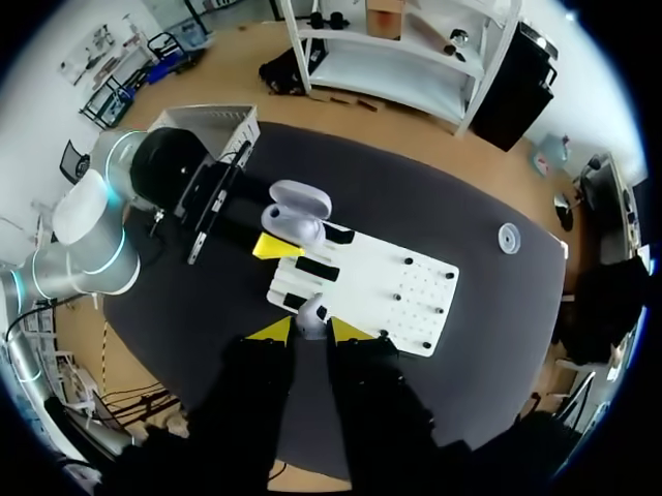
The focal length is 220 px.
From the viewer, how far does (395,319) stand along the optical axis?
0.317 meters

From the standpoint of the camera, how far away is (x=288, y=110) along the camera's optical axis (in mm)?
1384

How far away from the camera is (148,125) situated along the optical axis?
1.664 meters

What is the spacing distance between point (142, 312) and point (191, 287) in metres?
0.188

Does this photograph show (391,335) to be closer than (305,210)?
No

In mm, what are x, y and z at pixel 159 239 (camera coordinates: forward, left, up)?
(406, 362, 4)

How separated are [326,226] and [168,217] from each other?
0.366 m

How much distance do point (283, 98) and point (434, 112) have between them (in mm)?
1104

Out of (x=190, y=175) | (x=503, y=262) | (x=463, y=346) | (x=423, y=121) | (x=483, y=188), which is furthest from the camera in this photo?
(x=423, y=121)

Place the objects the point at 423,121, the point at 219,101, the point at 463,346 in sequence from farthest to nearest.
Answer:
the point at 219,101
the point at 423,121
the point at 463,346

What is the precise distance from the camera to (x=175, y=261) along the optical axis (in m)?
0.389

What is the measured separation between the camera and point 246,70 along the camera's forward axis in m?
1.599

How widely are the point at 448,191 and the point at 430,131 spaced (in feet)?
3.931

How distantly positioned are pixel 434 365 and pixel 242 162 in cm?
53.1

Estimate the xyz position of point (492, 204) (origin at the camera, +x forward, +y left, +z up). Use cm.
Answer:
(34.0, -36.0, 7.6)

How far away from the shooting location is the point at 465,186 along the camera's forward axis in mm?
355

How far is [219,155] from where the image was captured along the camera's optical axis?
1.435ft

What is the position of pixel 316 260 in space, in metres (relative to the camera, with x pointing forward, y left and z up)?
(0.329, 0.003, -0.030)

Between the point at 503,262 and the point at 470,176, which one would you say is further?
the point at 470,176

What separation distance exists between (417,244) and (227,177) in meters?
0.305

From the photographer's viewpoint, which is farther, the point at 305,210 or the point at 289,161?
the point at 289,161

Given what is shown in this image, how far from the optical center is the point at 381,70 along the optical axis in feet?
3.902

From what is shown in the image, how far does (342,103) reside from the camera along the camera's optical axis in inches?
52.71
